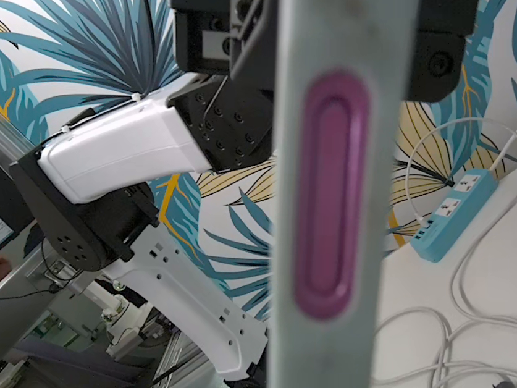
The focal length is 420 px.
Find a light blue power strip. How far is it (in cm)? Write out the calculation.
Location: (451, 217)
Opposite edges: (420, 256), (487, 170)
Span in pixels = sqrt((487 - 420)^2 + (256 - 170)^2) = 109 px
Physical span: about 16.4 cm
Distance = focal length * physical span / span in pixels = 420 * 16.4 / 109 = 63.2 cm
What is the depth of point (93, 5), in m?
0.650
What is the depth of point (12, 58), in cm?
69.3
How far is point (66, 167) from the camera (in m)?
0.355
